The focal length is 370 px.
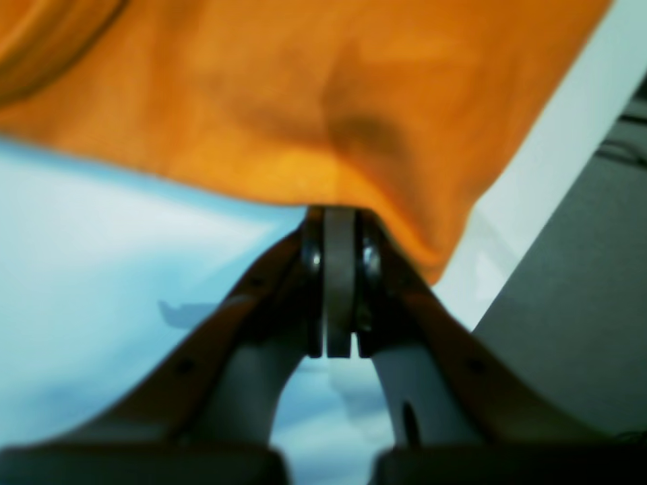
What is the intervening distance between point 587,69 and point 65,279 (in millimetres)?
189

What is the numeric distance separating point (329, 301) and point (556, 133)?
90 mm

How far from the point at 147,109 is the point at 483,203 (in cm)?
11.1

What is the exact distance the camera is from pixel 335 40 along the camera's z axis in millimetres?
100

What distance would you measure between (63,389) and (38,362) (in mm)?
21

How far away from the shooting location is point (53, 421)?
0.649 ft

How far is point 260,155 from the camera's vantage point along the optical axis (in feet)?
0.37

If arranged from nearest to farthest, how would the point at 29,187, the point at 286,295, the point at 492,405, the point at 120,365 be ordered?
the point at 492,405
the point at 286,295
the point at 29,187
the point at 120,365

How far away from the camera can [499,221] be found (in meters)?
0.13

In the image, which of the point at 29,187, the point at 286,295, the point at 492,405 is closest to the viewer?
the point at 492,405

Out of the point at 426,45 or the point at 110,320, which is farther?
the point at 110,320

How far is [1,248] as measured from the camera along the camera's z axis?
0.13 m

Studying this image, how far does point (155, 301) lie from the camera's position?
0.14 meters

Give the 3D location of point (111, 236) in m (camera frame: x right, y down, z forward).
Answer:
(-0.073, -0.002, 0.128)

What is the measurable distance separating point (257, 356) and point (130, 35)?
88mm

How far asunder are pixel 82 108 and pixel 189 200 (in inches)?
1.47

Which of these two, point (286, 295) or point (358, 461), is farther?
point (358, 461)

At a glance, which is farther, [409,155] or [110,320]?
[110,320]

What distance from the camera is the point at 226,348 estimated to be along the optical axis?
0.07 m

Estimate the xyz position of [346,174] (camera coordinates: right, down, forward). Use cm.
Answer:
(0.7, -2.1, 11.1)

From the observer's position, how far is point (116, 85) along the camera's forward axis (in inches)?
4.01

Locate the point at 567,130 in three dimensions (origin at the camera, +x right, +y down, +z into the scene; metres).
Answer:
(0.078, -0.036, 0.114)

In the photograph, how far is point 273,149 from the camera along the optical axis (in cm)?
11.2
